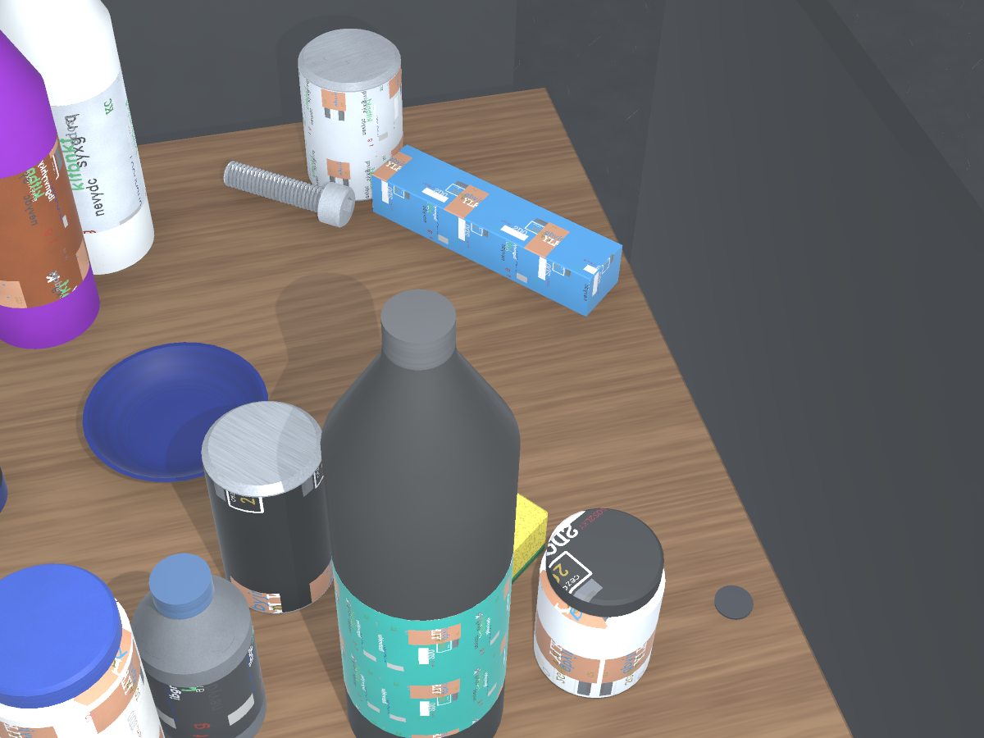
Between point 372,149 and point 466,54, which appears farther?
point 466,54

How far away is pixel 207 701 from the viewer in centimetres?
72.2

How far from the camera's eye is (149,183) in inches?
42.61

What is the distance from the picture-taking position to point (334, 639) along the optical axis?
2.686ft

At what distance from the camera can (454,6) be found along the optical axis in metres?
1.247

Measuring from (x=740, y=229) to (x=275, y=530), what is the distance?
0.489 metres

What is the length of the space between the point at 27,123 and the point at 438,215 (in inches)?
11.86

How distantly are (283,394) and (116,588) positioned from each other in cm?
17.6

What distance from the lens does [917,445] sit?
2.855 ft

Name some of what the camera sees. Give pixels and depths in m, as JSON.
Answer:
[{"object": "box", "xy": [497, 229], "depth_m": 1.002}, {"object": "bolt", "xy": [294, 192], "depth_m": 1.047}]

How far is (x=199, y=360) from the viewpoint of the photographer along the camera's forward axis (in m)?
0.942

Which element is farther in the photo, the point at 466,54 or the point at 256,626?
the point at 466,54

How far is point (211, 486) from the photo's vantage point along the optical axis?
0.754m

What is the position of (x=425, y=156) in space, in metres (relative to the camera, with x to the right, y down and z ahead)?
(-0.049, -0.159, 1.054)

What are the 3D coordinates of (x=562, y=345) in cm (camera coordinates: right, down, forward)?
(4.9, -1.6, 98.0)

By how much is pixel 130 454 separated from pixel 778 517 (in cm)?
51.0

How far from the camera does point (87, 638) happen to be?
25.27 inches

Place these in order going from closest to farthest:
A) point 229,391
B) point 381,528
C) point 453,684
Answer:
point 381,528 < point 453,684 < point 229,391
